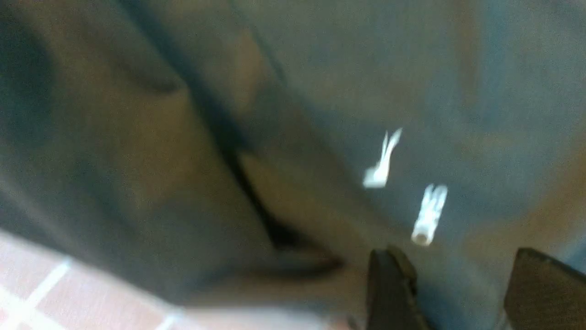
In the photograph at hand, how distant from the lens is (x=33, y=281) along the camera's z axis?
0.17 m

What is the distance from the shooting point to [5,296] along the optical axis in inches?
6.60

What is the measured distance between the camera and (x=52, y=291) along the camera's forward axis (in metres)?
0.17

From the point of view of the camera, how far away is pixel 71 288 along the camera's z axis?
168 millimetres

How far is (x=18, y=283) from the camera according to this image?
16.7 cm

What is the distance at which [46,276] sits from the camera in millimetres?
167

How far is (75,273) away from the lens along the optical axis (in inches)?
6.59

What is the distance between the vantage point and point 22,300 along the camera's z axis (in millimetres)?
168
